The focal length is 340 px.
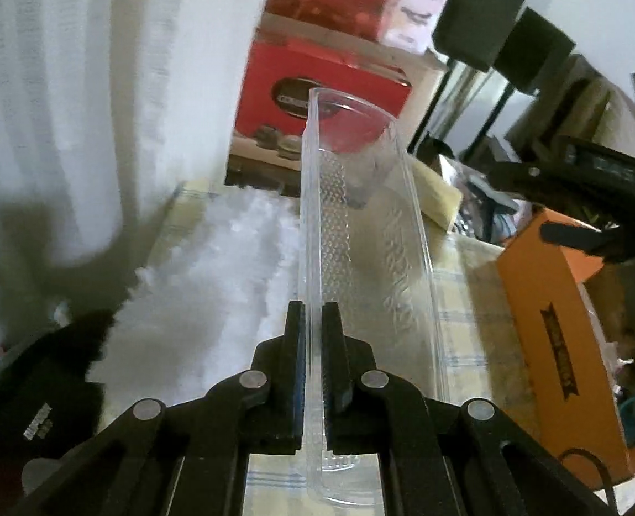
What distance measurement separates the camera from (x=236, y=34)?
330mm

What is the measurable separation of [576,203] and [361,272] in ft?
0.41

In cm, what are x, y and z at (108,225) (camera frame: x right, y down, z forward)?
(-22.8, -3.1, 32.2)

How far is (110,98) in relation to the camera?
0.683ft

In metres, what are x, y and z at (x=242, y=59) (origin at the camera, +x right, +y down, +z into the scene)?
(-0.096, -0.250, 0.374)

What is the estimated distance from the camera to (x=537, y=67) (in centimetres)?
64.9

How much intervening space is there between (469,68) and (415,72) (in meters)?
0.50

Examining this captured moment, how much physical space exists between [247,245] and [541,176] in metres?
0.18

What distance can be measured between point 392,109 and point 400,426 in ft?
1.85

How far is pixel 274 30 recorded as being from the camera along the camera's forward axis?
19.12 inches

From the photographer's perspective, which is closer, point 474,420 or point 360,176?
point 474,420

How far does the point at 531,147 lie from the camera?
0.94 metres

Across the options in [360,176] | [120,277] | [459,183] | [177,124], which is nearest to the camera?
[360,176]

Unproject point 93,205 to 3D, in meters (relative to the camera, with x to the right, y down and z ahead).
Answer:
(-0.223, -0.048, 0.283)

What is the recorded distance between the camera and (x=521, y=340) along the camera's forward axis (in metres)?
0.32

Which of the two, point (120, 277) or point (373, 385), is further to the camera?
point (120, 277)

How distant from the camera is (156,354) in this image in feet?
0.50

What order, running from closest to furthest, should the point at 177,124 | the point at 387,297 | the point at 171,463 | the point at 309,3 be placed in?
the point at 171,463
the point at 387,297
the point at 177,124
the point at 309,3

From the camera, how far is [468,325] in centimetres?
31.0

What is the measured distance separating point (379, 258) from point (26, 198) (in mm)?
310

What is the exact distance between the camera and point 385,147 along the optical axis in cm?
20.5

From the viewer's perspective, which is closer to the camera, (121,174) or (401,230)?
(401,230)

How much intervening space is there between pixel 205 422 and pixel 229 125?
457 millimetres
